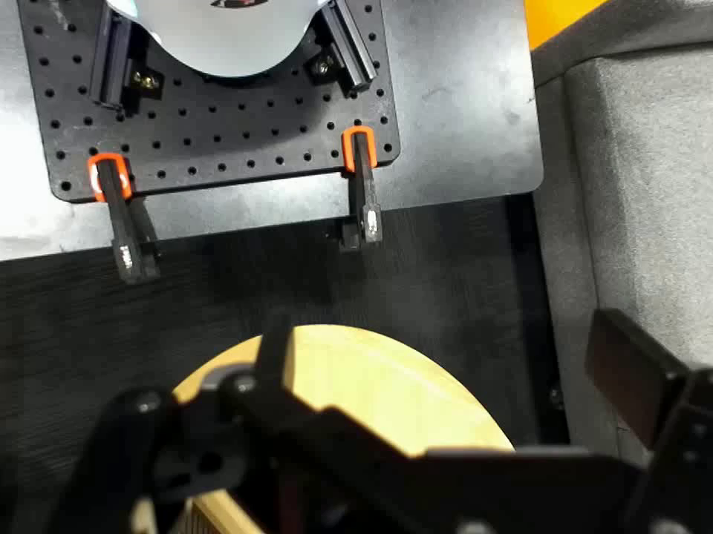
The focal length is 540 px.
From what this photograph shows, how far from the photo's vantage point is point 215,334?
46.72 inches

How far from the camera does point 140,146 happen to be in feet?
1.457

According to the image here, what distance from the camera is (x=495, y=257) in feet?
4.425

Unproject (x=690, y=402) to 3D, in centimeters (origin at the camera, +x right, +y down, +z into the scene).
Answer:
(6.3, 2.6, 10.5)

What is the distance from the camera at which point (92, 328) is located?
3.691ft

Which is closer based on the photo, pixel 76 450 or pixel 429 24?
pixel 429 24

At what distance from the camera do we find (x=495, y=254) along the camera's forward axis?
1.348m

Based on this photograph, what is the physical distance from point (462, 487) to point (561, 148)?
0.975 metres

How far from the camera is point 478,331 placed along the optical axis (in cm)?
134.6

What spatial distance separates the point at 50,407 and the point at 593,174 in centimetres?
112.9

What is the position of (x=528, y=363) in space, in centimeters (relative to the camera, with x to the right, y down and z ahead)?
(42.9, 24.1, 137.9)

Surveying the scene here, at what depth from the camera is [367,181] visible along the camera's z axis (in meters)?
0.464

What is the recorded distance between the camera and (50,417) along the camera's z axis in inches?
43.60

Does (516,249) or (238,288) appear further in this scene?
(516,249)

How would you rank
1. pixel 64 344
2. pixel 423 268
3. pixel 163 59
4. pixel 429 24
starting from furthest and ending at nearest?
1. pixel 423 268
2. pixel 64 344
3. pixel 429 24
4. pixel 163 59

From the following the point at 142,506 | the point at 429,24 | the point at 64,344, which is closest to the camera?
the point at 142,506

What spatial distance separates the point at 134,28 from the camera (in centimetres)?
42.4

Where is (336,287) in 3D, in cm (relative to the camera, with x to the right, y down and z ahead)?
(-4.8, 4.7, 125.3)

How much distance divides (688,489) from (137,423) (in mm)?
90

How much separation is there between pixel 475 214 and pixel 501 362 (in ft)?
1.219

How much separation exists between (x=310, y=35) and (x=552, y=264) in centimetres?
77.5
